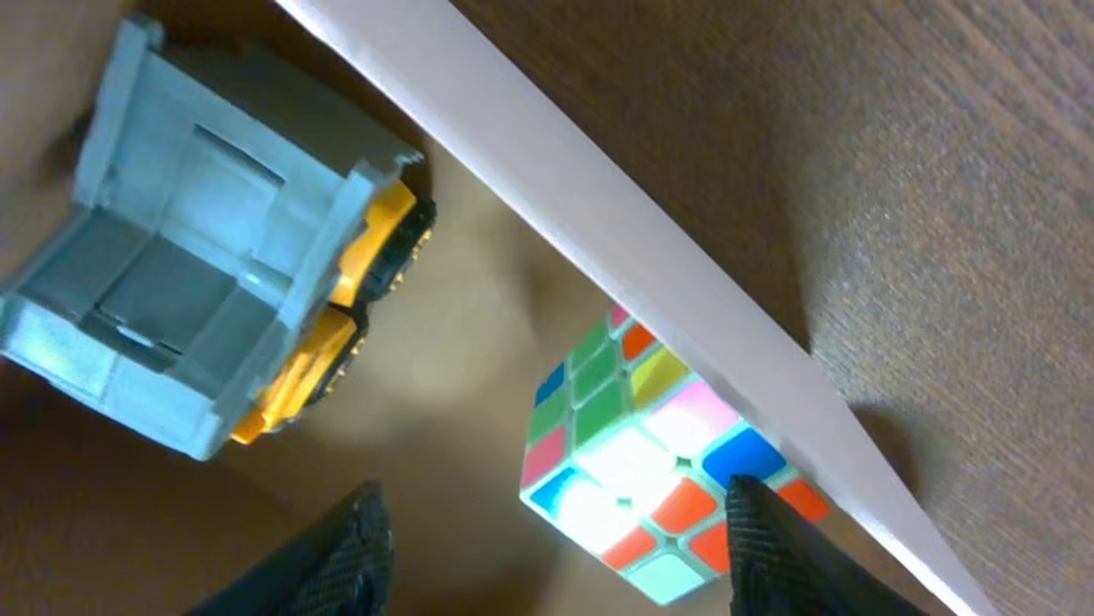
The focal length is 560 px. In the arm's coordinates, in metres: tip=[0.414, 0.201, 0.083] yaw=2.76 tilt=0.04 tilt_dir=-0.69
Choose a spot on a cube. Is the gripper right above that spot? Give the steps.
Cube: pixel (640, 445)
Going straight down, the gripper lands at: (553, 301)
Offset right in the image: about 0.022 m
Offset up in the image: about -0.013 m
Image right, in the arm's axes = (cos(yaw), sin(yaw)) = (cos(2.76), sin(2.76)) = (-0.928, 0.372)
Image up, in the arm's axes = (-sin(yaw), cos(yaw)) = (-0.372, -0.928)
Move = offset right * image right + offset up * image up = 0.022 * (-0.928, 0.372) + (-0.013) * (-0.372, -0.928) = (-0.016, 0.020) m
New position = tip + move = (0.414, 0.201) + (-0.016, 0.020) = (0.398, 0.221) m
Distance to move = sqrt((-0.016)^2 + 0.020^2) = 0.026 m
Lined up (within 0.02 m)? 0.026 >= 0.02, so no
